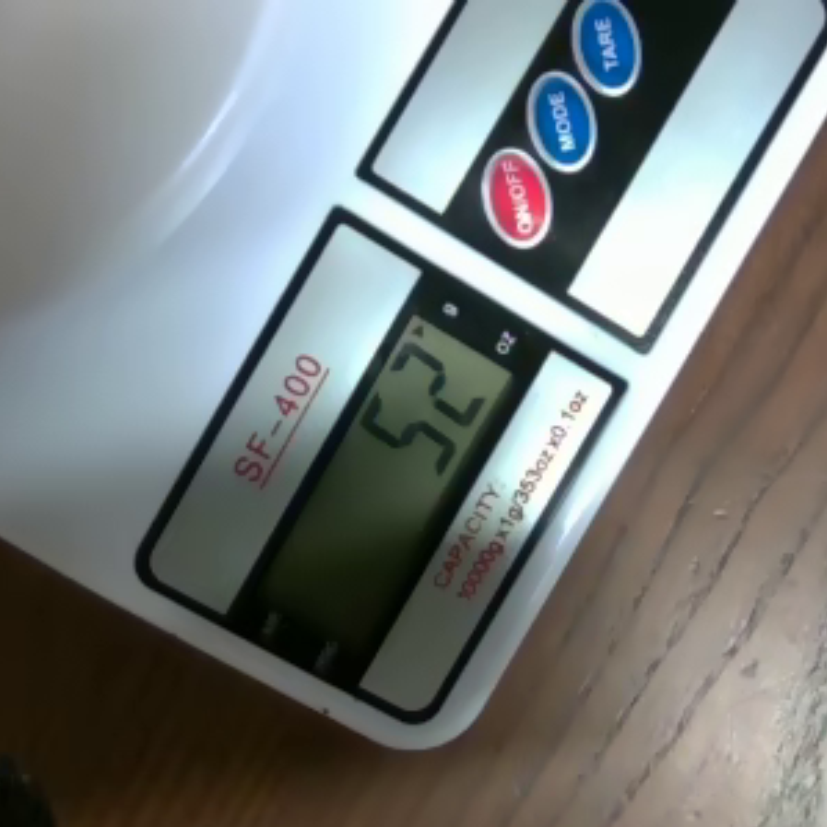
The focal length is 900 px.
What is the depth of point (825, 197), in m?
0.166
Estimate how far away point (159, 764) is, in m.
0.168
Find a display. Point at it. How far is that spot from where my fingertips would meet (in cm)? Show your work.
Where the fingertips would meet: at (464, 817), depth ≈ 9.5 cm
Display: at (360, 540), depth ≈ 14.8 cm
Ahead = object depth - fingertip depth = 14.8 - 9.5 = 5.3 cm
Right of the fingertips ≈ -1.8 cm
Down from the fingertips ≈ -2.7 cm
Distance = √(ahead² + right² + down²) = √(5.3² + (-1.8)² + (-2.7)²) = 6.2 cm
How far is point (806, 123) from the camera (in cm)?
15.1
